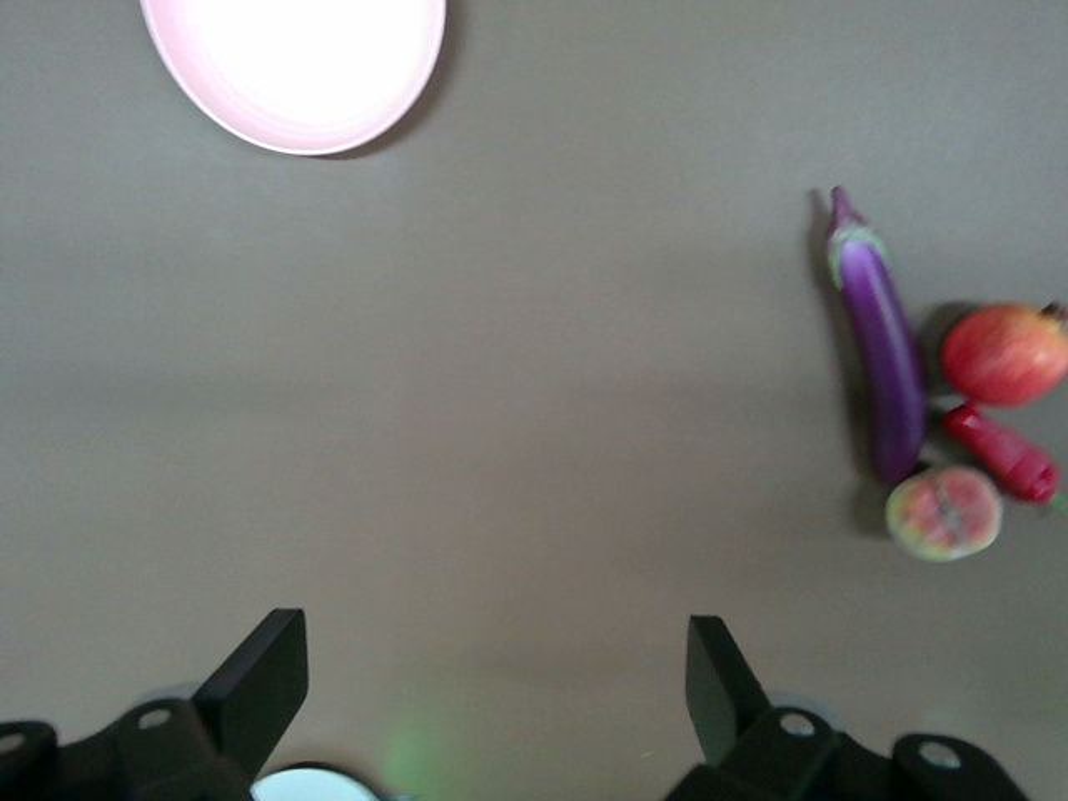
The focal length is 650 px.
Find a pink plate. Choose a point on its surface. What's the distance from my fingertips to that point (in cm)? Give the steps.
Where the fingertips would meet: pixel (498, 652), depth: about 16.4 cm
Pink plate: pixel (299, 69), depth: about 44.7 cm
Ahead = object depth - fingertip depth = 44.7 - 16.4 = 28.3 cm
Right of the fingertips: about -15.7 cm
Down from the fingertips: about -29.8 cm
Total distance = sqrt(ahead^2 + right^2 + down^2) = sqrt(28.3^2 + (-15.7)^2 + (-29.8)^2) = 44.0 cm
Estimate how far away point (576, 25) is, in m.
0.45
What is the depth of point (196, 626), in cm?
59.9
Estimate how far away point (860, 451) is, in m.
0.55
